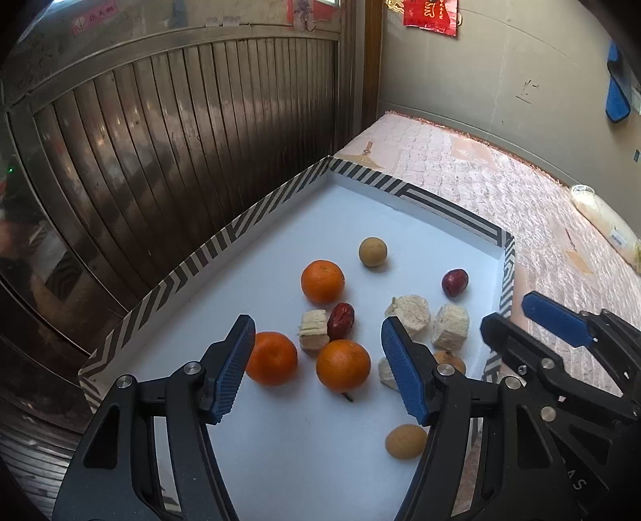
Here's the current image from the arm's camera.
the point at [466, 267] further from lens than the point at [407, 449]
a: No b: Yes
b
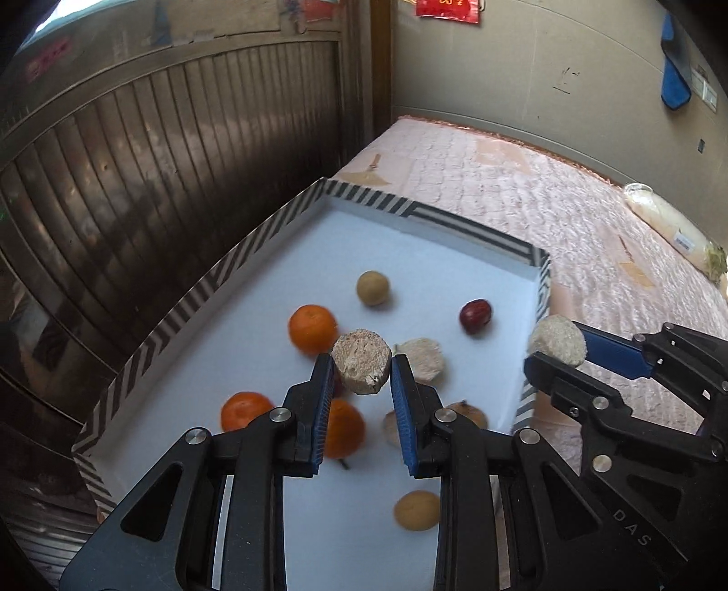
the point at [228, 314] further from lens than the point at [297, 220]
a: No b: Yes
a
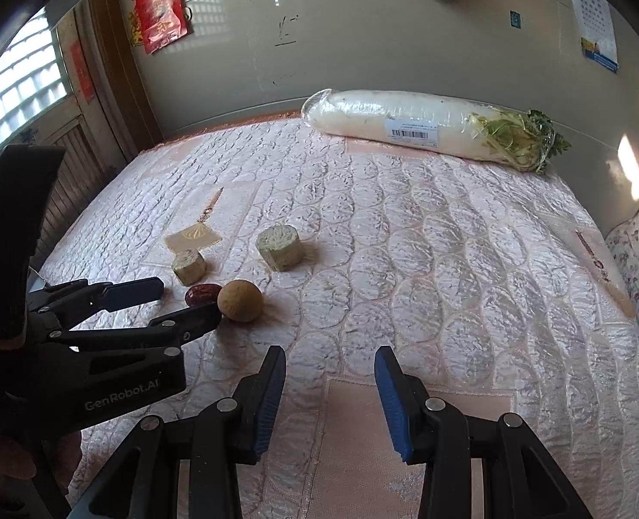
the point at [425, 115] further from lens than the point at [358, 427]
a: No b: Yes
b
